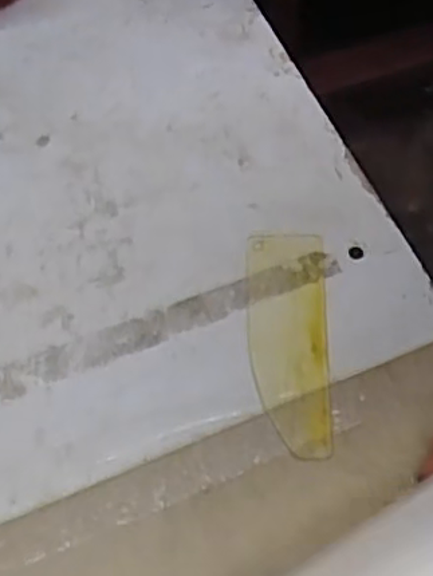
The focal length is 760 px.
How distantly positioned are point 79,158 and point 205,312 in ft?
0.432

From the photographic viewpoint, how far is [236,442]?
0.359 meters

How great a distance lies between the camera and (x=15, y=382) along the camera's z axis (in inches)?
15.20

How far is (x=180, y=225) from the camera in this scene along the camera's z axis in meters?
0.427

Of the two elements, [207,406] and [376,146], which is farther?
[376,146]

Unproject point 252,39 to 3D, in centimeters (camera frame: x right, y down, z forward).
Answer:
(2.5, -16.9, 50.5)

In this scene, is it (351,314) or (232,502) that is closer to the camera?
(232,502)

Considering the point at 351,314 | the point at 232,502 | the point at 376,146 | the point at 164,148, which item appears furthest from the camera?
the point at 376,146

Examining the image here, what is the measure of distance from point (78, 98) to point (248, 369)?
214 millimetres

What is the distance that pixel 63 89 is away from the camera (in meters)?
0.481

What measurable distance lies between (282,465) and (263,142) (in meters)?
0.199

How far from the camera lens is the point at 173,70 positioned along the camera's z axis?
488mm

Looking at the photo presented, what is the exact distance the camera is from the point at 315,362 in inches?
14.87

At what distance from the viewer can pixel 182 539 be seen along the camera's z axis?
1.120ft

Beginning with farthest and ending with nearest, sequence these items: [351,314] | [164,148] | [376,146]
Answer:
1. [376,146]
2. [164,148]
3. [351,314]

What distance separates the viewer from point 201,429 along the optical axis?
1.203ft

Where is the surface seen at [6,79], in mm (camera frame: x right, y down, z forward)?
(-135, -135, 493)

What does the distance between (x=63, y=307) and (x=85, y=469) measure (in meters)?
0.089

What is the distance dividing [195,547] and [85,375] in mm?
100

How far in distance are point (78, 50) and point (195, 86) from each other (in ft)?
0.275

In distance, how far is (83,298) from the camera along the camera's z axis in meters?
0.409

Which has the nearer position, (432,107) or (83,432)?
(83,432)

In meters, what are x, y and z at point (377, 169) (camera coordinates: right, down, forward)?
(0.294, -0.217, 1.356)
